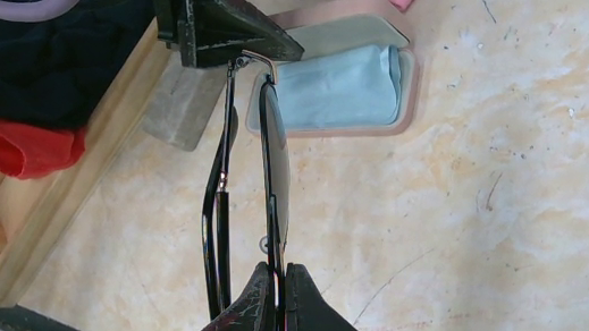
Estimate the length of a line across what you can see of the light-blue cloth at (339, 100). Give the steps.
Physical size ≈ 6.1 cm
Edge pixels: (337, 54), (341, 127)
Size in pixels = sqrt((341 - 337)^2 + (127 - 54)^2) = 73 px
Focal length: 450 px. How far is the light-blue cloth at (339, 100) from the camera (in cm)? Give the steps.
Depth = focal length * physical size / size in pixels = 450 * 6.1 / 73 = 37.6 cm
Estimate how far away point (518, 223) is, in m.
0.29
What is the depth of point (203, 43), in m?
0.30
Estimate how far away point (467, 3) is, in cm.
34.4
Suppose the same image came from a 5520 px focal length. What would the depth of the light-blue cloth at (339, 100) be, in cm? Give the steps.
Depth = focal length * physical size / size in pixels = 5520 * 6.1 / 73 = 461.3 cm
